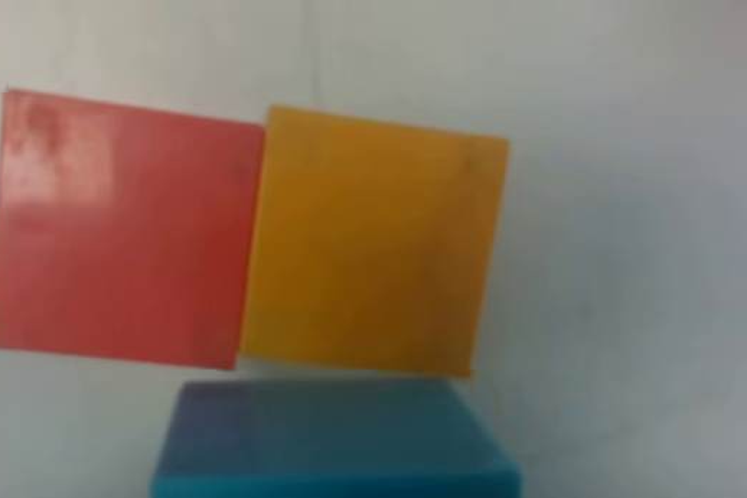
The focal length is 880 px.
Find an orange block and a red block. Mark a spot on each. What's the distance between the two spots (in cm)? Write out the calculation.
Orange block: at (377, 212), depth ≈ 14.2 cm
Red block: at (127, 202), depth ≈ 14.1 cm
Gap across the image ≈ 4.0 cm
Depth gap = 14.2 - 14.1 = 0.1 cm
Distance = √(gap across the image² + depth gap²) = √(4.0² + 0.1²) = 4.0 cm
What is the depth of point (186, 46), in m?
0.174
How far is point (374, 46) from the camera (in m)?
0.178
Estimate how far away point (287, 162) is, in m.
0.140
